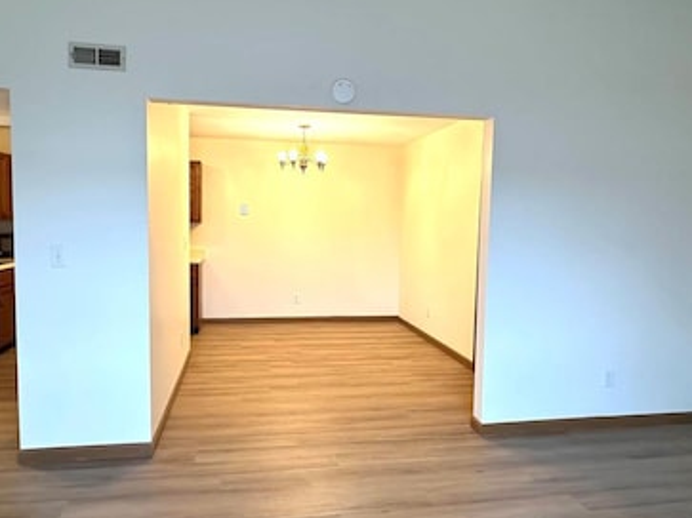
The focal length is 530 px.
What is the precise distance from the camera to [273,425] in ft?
12.2

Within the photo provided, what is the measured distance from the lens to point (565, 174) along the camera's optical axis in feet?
11.8

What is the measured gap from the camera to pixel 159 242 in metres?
3.47

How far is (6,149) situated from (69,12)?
424cm

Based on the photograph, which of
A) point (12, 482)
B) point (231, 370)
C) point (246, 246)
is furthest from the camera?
point (246, 246)

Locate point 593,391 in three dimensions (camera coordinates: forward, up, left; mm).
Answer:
(3817, -938, -1741)

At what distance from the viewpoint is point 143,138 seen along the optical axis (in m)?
2.94

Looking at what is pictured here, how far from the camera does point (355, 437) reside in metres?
3.56

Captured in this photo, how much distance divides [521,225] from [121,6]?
9.10 ft

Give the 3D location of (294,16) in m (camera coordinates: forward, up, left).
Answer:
(3.07, 1.43, 0.31)

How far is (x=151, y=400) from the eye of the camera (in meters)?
3.17

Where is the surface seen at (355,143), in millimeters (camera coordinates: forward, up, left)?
(7393, 1619, -114)

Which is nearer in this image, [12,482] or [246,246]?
[12,482]

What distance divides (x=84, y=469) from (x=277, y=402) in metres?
1.54

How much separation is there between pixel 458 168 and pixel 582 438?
298cm

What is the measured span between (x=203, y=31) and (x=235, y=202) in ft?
14.2

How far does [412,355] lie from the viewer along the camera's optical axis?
5.79 m

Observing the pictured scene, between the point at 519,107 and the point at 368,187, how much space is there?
13.8 feet

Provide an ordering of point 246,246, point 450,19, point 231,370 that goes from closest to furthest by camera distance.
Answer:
point 450,19 < point 231,370 < point 246,246

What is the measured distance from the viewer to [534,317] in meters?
3.65

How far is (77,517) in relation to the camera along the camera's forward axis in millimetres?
2504

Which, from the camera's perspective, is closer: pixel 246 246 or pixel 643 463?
pixel 643 463

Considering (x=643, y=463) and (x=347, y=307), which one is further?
(x=347, y=307)
